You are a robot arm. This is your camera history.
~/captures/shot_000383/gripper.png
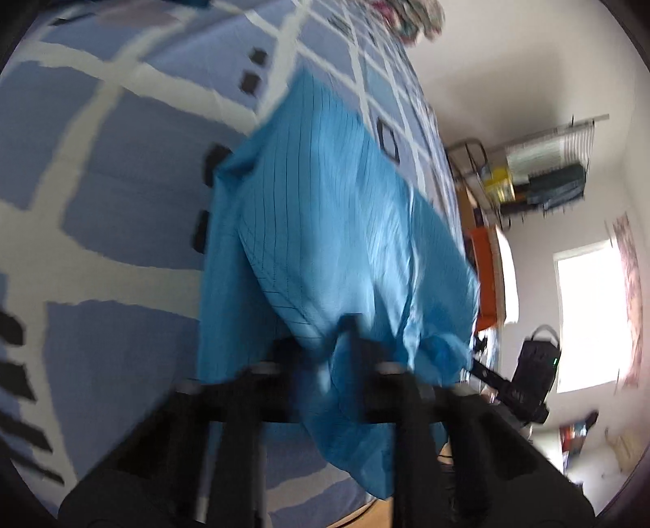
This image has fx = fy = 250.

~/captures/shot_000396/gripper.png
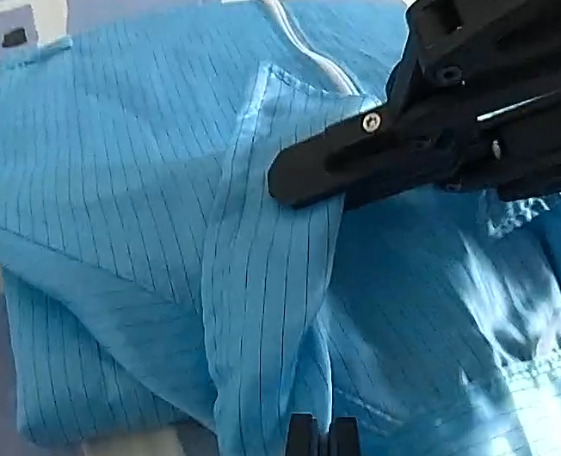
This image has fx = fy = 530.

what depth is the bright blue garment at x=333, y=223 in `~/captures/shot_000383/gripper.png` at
4.6 inches
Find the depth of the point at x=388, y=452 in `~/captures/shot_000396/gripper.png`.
5.3 inches
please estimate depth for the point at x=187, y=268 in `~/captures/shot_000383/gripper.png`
5.2 inches
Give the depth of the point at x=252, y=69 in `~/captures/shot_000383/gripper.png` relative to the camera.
7.4 inches
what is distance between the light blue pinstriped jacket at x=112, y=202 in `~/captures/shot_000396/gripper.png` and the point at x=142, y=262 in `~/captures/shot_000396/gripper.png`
1.2 inches
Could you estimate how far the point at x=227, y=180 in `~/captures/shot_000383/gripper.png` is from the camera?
5.3 inches
